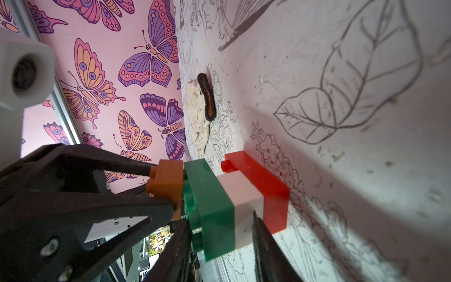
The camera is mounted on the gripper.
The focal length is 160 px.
how wide would u say the green brick is
(a) 2.6 centimeters
(b) 1.3 centimeters
(c) 0.6 centimeters
Answer: (a)
